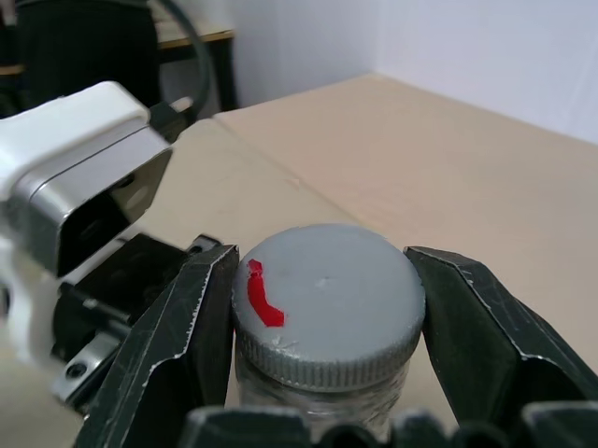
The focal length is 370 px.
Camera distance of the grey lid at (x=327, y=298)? 3.2 inches.
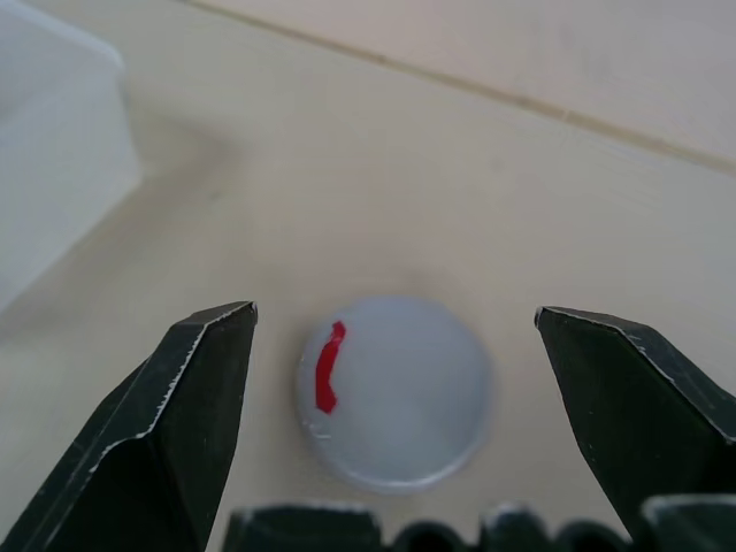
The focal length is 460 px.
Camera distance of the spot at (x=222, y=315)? 3.3 inches.
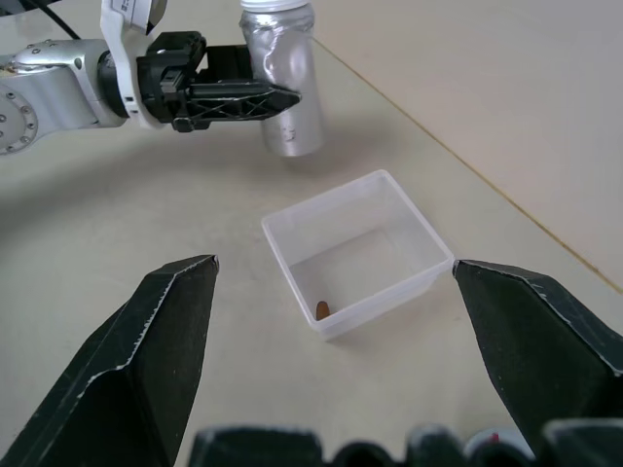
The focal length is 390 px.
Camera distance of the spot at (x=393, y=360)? 8.0 inches.
